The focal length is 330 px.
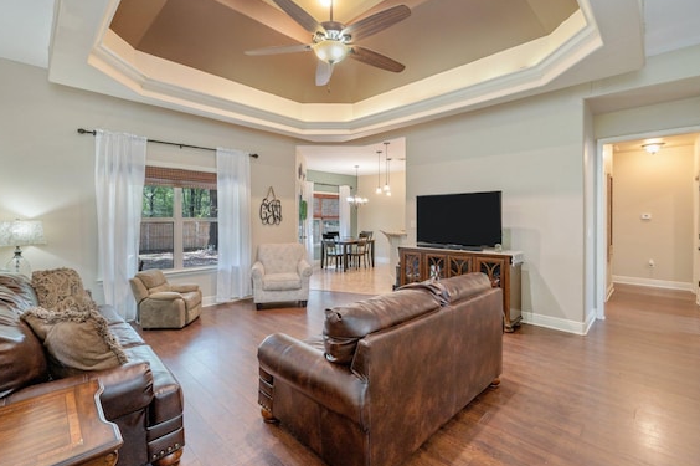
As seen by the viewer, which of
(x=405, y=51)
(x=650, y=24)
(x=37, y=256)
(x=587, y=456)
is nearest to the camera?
(x=587, y=456)

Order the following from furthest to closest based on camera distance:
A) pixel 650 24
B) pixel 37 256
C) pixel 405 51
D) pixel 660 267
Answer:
pixel 660 267
pixel 405 51
pixel 37 256
pixel 650 24

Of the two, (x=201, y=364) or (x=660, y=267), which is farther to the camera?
(x=660, y=267)

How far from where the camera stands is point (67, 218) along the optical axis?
3.93m

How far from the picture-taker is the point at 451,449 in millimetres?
2059

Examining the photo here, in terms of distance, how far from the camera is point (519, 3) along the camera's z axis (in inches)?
141

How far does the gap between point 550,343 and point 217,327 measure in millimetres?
3879

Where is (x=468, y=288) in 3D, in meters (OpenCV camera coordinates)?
(0.84, 0.39, 2.43)

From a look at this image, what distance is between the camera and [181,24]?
3871mm

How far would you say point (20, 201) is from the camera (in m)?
3.62

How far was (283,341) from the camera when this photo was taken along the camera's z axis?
2.12 m

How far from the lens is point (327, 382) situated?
1735 mm

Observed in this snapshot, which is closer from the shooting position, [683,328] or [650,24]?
[650,24]

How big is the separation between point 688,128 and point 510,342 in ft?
10.5

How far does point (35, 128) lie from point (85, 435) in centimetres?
422

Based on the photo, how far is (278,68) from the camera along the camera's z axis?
5.03 metres

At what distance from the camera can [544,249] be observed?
431cm

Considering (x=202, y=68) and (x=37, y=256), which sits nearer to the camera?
(x=37, y=256)

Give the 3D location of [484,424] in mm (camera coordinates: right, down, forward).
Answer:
(893, 1269, 2302)

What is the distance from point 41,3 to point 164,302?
3.08 meters

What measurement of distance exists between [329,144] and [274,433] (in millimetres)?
5274

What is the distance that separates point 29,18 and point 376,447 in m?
4.27

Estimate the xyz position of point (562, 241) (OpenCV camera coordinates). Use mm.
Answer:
(2591, 98, 4162)
